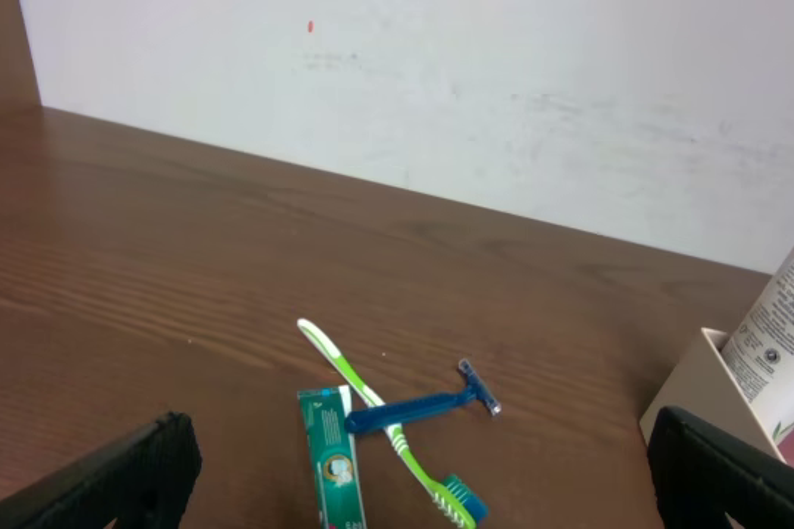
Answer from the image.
How long is a straight line from the fingertips to the green toothbrush at (449, 492), in cm? Just the number.
Answer:
18.9
How long is a straight line from the fingertips to the blue razor at (371, 419), in cm? Just the number.
Answer:
20.0
How long is a straight line from the fingertips to the green toothpaste box at (325, 403), in cm? Just the number.
Answer:
21.1
